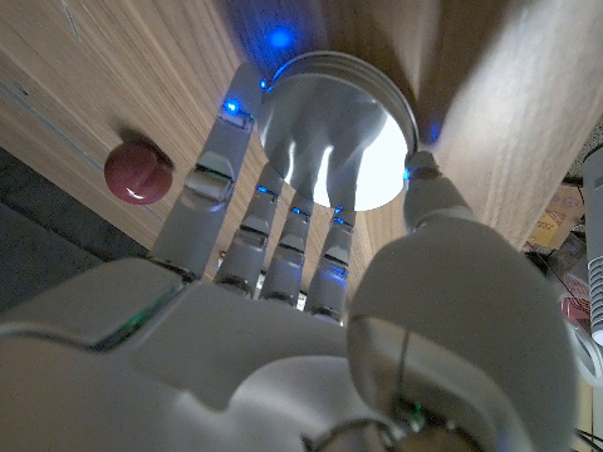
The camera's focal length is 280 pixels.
am i right that point (20, 196) is further from camera than point (511, 63) Answer: Yes.
How far into the scene is point (500, 166), counting from the camera? Answer: About 13.7 centimeters.
Between point (511, 63) and point (545, 83), what's the distance? Answer: About 1.6 centimeters.
